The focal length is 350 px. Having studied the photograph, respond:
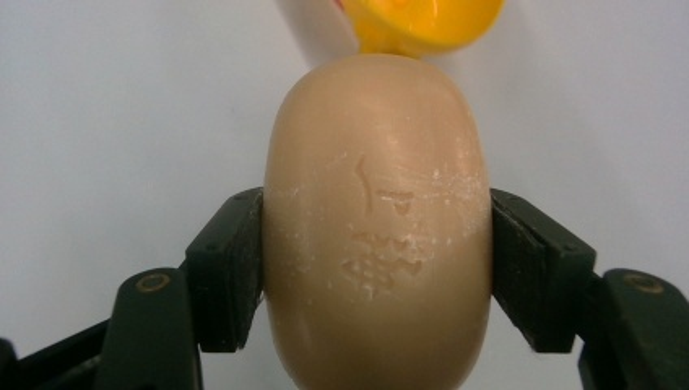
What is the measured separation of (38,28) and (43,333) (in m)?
0.16

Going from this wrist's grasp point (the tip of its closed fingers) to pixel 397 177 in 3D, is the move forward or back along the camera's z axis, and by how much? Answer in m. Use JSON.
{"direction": "back", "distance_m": 0.035}

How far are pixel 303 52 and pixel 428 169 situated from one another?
13.5 cm

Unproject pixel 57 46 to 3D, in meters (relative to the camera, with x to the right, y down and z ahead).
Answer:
(-0.151, -0.078, 0.185)

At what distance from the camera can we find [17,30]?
0.19 m

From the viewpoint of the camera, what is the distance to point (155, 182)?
175mm

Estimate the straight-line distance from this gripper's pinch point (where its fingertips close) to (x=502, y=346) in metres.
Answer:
0.11

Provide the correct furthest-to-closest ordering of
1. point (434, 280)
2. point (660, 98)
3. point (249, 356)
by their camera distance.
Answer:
point (660, 98), point (249, 356), point (434, 280)

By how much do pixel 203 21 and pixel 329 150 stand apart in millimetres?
155

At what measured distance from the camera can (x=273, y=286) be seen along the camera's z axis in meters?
0.09

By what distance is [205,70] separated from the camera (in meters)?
0.18

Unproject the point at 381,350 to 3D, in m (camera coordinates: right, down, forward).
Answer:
(0.008, 0.033, 0.075)

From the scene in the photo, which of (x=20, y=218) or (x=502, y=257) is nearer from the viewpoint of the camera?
(x=502, y=257)

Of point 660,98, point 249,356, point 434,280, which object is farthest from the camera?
point 660,98

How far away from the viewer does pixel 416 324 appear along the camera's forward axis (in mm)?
75

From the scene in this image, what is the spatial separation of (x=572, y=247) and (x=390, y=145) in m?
0.04

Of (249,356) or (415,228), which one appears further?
(249,356)

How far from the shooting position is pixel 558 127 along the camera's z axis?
18.6 centimetres

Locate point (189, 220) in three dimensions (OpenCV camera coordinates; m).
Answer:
(-0.076, 0.013, 0.173)

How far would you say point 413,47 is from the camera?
15.2 cm

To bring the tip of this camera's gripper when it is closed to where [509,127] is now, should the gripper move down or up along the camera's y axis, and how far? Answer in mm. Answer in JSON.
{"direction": "up", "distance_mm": 42}

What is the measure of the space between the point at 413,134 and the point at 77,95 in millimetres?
187

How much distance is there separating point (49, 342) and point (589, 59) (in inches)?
12.14

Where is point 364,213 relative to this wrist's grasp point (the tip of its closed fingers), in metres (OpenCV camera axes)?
(-0.004, -0.002, -0.035)

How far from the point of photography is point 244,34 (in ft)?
0.62

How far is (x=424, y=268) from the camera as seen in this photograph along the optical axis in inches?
2.98

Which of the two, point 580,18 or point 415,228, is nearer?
point 415,228
